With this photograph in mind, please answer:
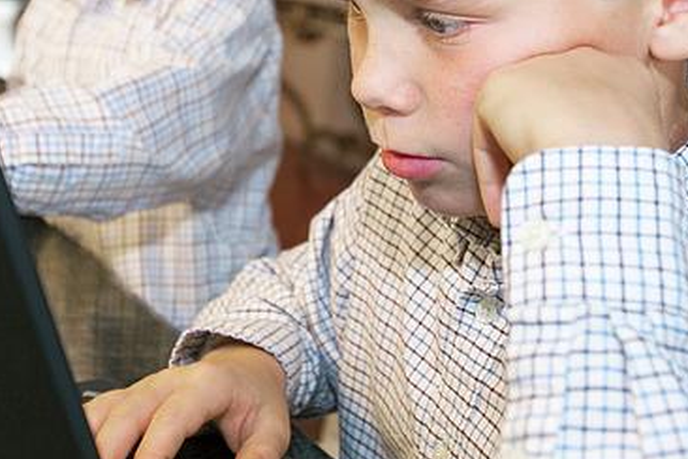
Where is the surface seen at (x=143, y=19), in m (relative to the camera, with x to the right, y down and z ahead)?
(-0.22, -0.23, 1.59)

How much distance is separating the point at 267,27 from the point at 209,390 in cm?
84

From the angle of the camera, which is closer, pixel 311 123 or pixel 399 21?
pixel 399 21

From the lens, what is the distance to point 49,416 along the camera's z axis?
49 centimetres

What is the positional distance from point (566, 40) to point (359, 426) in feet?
1.14

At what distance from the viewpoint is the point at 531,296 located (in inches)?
23.9

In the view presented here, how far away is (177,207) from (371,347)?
668 mm

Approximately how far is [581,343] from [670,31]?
221mm

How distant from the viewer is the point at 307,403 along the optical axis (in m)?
0.98

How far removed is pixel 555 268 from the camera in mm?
604

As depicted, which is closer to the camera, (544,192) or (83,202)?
(544,192)

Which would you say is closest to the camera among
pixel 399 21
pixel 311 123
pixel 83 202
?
pixel 399 21

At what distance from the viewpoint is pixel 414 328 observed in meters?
0.88

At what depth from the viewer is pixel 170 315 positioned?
1.57 metres

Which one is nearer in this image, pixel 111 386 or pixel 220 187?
pixel 111 386

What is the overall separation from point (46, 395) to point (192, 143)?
949 millimetres

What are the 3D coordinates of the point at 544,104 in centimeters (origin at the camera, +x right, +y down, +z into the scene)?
(9, -5, 64)

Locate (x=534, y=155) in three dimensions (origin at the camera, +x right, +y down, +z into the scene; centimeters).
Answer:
(8, -3, 62)

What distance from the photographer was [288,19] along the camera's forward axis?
640 centimetres

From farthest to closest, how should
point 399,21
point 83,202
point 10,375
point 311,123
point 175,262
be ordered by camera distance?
point 311,123
point 175,262
point 83,202
point 399,21
point 10,375

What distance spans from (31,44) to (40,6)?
49 mm

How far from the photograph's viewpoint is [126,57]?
1561 mm

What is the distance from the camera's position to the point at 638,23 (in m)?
0.74
